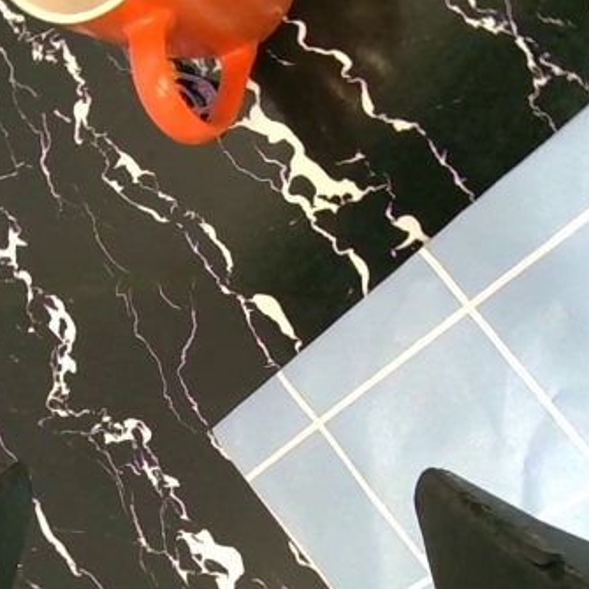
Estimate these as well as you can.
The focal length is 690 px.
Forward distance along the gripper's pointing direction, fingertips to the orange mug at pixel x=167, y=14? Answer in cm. 14.5 centimetres ahead.
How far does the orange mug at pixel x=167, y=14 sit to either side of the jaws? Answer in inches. It's 0.7 inches left.
